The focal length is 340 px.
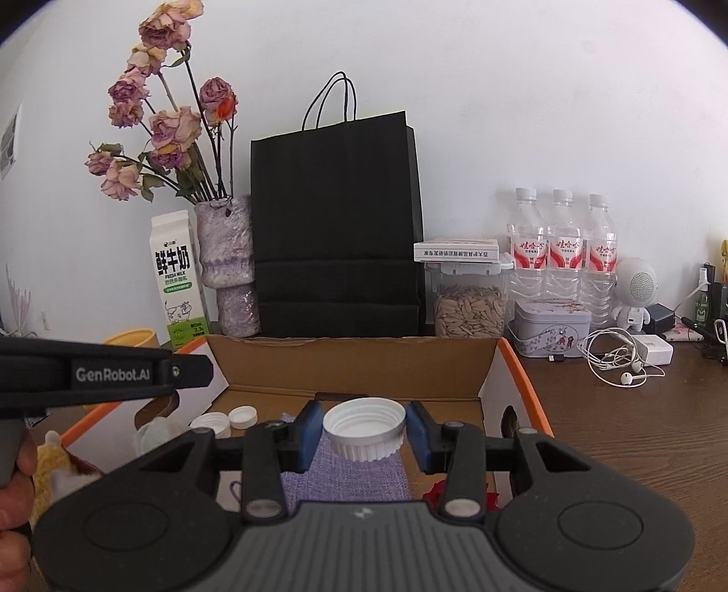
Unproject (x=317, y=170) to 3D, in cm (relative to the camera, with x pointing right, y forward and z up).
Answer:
(-6.8, 44.2, 22.5)

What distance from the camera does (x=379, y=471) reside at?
23.2 centimetres

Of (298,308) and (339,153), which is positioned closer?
(339,153)

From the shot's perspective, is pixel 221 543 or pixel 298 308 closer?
pixel 221 543

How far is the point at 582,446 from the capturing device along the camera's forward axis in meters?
0.242

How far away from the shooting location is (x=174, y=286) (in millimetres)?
496

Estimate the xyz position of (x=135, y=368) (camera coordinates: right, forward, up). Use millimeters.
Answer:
(-78, 95, -13)

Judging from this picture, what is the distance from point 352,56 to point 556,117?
360mm

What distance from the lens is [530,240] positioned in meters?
0.448

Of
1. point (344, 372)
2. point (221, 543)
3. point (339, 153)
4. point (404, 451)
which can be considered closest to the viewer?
point (221, 543)

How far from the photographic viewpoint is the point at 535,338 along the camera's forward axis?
405 millimetres

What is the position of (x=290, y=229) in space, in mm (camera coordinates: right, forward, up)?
(-110, 478, 147)

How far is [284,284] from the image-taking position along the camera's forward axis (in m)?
0.509

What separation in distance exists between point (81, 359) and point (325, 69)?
61.1 centimetres

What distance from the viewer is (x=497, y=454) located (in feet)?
0.284

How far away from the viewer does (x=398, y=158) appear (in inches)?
15.58

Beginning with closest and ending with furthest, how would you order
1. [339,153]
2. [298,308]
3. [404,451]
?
[404,451], [339,153], [298,308]

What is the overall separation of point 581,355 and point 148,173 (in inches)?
29.04

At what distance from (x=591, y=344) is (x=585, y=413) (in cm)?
17.3

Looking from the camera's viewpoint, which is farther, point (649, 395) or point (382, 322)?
point (382, 322)

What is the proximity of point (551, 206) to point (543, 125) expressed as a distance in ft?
0.456

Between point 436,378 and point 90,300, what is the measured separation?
1113 millimetres

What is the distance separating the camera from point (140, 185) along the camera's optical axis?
438 millimetres
